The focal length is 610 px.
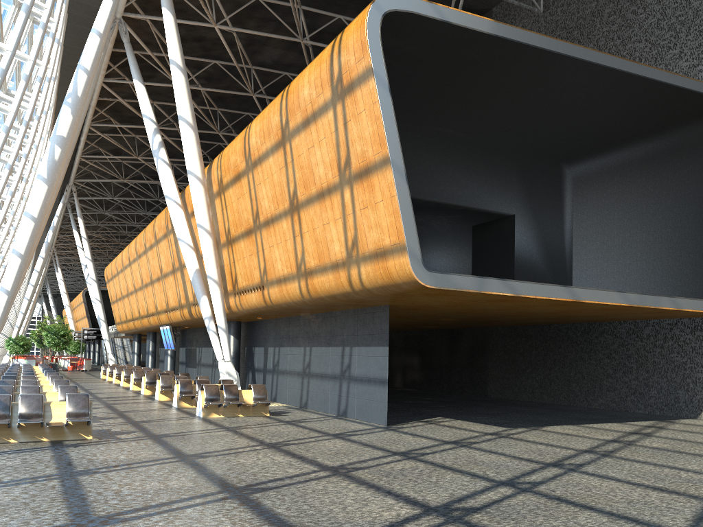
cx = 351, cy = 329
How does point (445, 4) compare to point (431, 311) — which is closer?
point (431, 311)

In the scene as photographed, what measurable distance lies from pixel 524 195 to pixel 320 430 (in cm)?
1159

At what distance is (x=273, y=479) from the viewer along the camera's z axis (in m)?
8.36

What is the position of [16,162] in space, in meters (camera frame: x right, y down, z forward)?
(-10.38, -5.15, 18.74)

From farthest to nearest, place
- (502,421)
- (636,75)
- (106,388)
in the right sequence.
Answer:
(106,388), (502,421), (636,75)

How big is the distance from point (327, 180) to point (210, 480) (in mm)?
7353

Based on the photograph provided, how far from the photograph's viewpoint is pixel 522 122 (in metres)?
17.4

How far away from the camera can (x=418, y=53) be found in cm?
1299

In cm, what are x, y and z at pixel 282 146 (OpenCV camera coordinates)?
(-168, -444, 1471)

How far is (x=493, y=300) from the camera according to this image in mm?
13495

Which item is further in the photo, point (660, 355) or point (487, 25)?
point (660, 355)

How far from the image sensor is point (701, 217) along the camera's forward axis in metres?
17.5

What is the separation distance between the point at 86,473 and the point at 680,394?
707 inches

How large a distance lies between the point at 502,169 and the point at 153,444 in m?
14.5

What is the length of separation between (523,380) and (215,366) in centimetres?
1412

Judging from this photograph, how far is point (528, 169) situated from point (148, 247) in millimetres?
18966

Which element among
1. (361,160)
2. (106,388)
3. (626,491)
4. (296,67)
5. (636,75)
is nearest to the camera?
(626,491)

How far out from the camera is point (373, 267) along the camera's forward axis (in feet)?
40.2

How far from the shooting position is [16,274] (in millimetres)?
17617

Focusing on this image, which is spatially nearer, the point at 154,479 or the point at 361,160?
the point at 154,479

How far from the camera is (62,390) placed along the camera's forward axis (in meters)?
14.5

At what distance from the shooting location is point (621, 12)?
2197cm

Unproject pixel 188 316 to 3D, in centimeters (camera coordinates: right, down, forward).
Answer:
(-713, -55, 2646)
